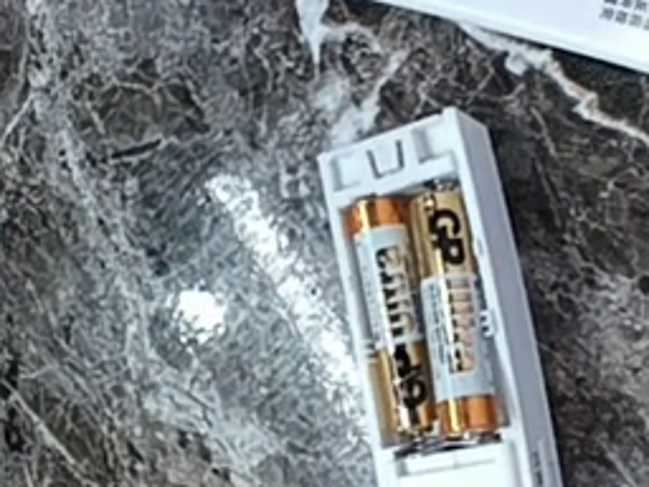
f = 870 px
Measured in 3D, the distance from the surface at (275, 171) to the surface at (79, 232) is 6.4cm.
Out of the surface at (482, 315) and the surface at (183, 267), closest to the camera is the surface at (482, 315).
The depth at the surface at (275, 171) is 19.7cm.
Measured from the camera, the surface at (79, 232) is 22.7cm away.
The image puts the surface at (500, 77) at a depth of 17.2cm.
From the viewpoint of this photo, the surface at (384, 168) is 15.9cm away.
